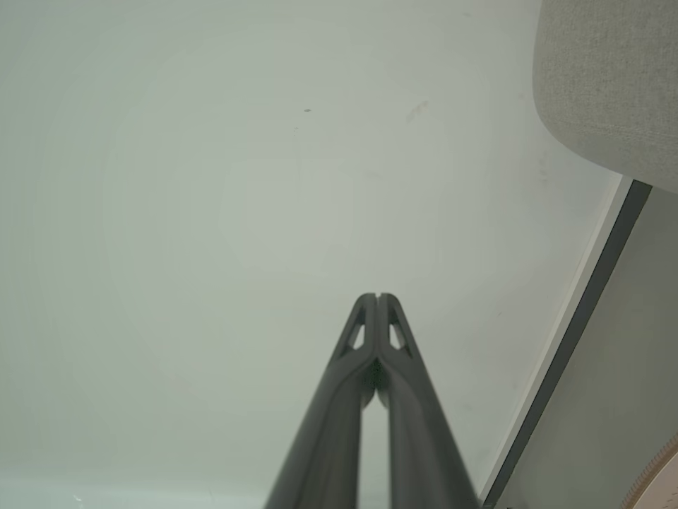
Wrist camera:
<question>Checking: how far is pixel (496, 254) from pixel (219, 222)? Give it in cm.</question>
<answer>~49.6 cm</answer>
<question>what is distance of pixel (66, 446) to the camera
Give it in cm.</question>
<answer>~88.5 cm</answer>
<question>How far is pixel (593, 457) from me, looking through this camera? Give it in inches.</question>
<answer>~23.1 in</answer>
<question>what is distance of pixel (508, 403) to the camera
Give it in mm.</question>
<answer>~766 mm</answer>
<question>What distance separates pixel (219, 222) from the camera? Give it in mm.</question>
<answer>~619 mm</answer>
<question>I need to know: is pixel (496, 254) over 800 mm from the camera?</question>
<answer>no</answer>
